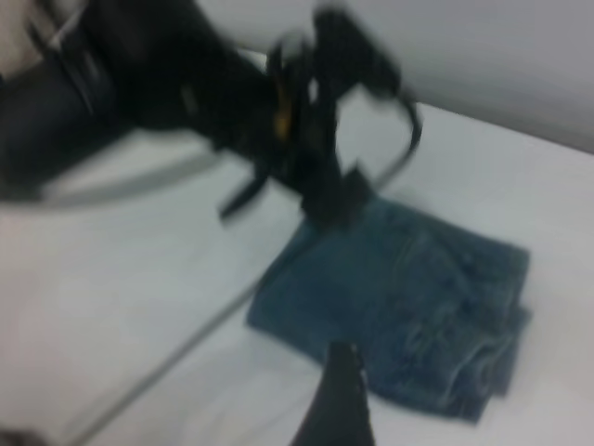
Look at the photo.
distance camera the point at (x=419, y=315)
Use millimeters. 607 millimeters
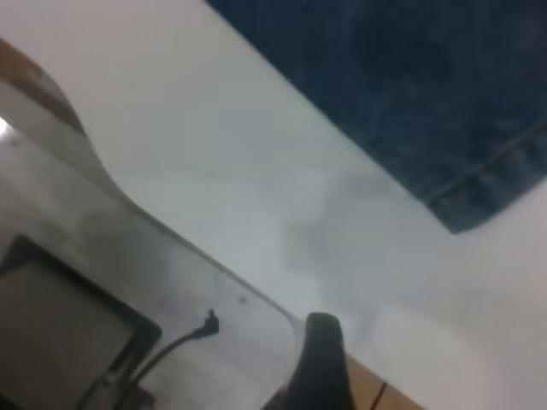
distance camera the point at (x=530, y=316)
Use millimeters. 230 millimeters
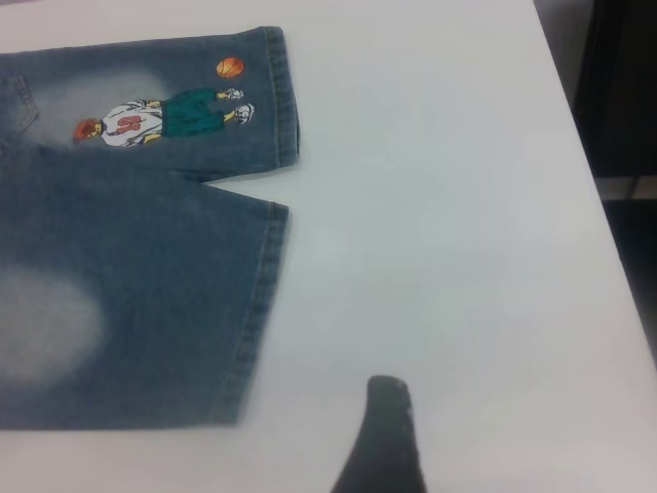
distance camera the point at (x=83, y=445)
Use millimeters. 442 millimeters
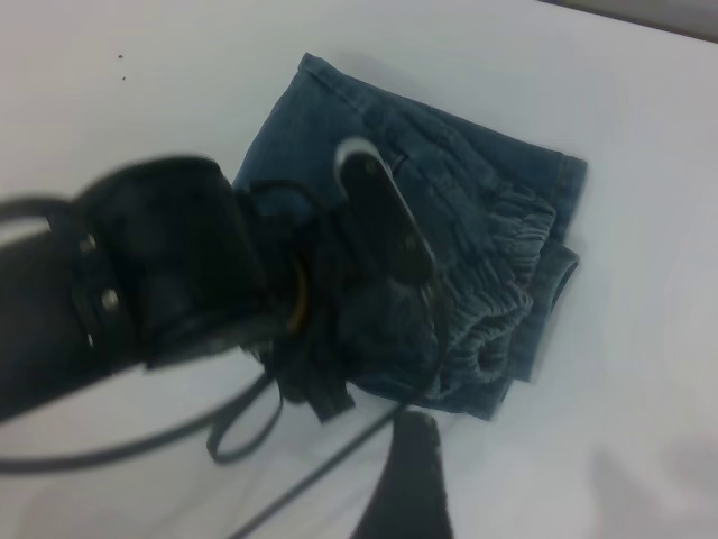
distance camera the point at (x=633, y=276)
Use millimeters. 476 millimeters
